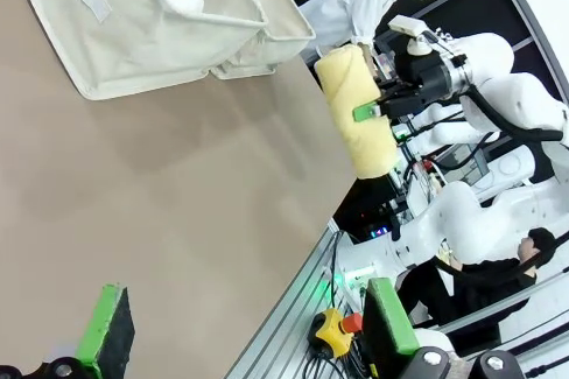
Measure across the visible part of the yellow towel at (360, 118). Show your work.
True size: about 20.9 cm
Endpoints: (336, 49), (381, 175)
Apparent size = sqrt((381 - 336)^2 + (175 - 49)^2) = 134 px
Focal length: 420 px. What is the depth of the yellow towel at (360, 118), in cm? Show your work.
Depth = focal length * true size / apparent size = 420 * 20.9 / 134 = 65.5 cm
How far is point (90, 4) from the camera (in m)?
0.38
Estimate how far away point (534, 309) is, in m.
2.55
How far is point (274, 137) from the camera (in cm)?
75.5
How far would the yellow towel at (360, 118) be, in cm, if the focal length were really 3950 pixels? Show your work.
Depth = focal length * true size / apparent size = 3950 * 20.9 / 134 = 616.1 cm
